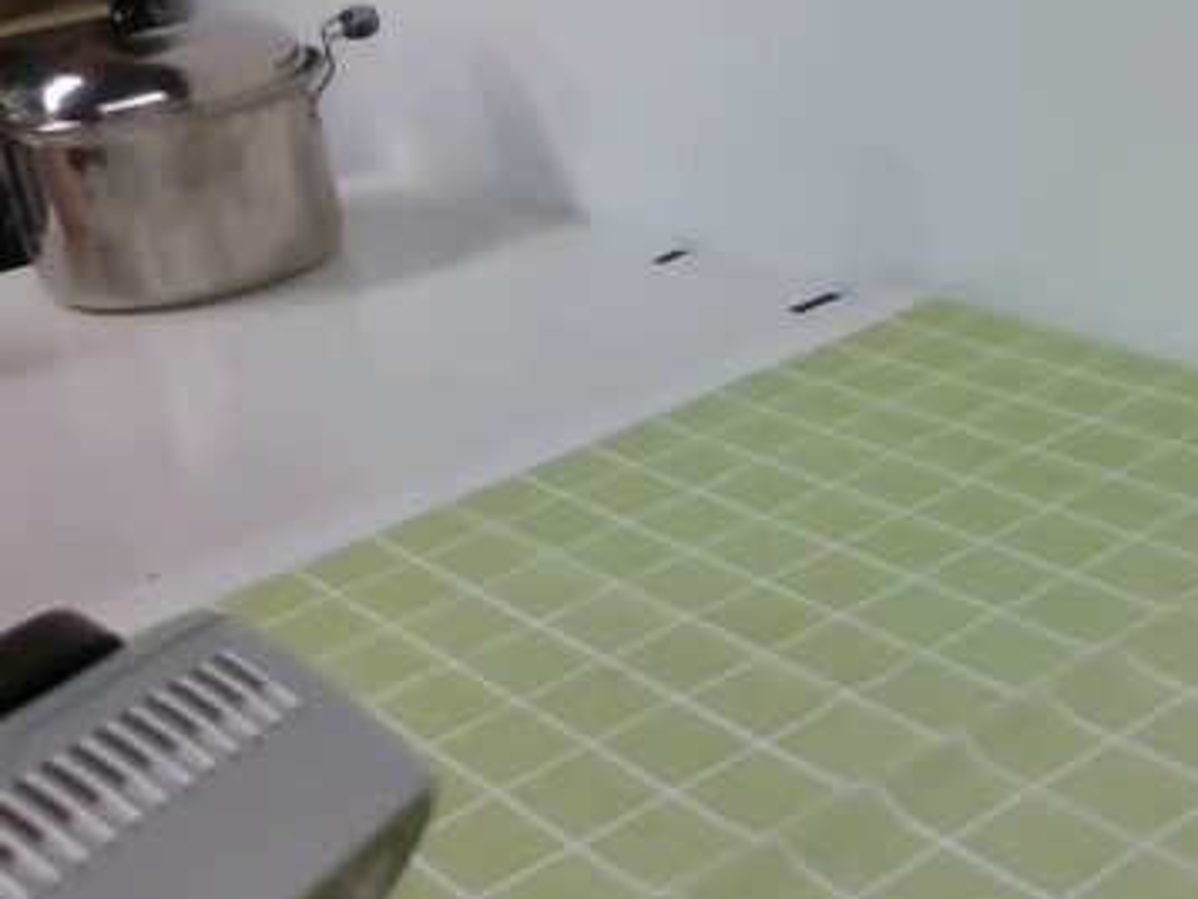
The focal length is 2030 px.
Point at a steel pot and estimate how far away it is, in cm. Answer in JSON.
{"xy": [159, 152], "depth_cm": 122.0}
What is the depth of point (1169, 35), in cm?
92.9
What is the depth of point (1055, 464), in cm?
89.3
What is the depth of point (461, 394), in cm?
107.0
